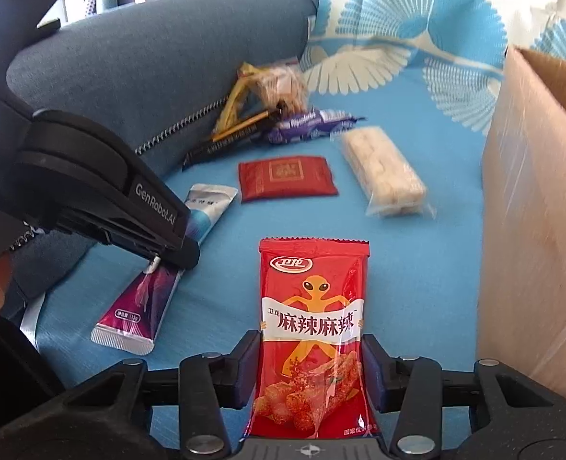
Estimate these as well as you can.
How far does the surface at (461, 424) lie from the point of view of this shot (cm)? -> Around 12.7 cm.
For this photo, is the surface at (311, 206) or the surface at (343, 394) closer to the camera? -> The surface at (343, 394), it seems.
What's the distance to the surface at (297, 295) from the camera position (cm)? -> The surface at (297, 295) sits about 14.7 cm away.
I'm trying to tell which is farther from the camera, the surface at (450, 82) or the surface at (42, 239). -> The surface at (450, 82) is more distant.
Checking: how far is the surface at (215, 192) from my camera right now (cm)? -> The depth is 28.2 cm.
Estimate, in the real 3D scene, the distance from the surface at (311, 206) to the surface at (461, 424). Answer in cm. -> Approximately 19.5 cm.
